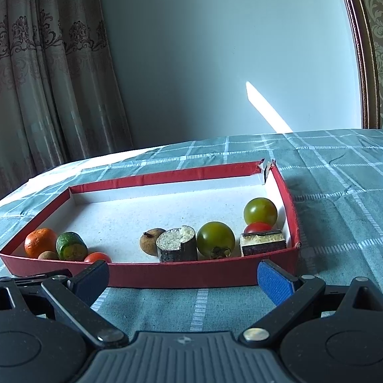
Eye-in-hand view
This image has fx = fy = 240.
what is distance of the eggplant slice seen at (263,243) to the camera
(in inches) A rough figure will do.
It's about 7 inches away.
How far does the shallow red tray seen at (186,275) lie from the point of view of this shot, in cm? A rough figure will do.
18 centimeters from the camera.
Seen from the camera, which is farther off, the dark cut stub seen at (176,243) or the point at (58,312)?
I think the dark cut stub seen at (176,243).
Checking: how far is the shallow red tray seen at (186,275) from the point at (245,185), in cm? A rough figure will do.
My estimate is 19 centimeters.
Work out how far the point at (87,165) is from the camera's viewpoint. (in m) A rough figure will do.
I'd estimate 0.65 meters.
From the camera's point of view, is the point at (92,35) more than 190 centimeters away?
No.
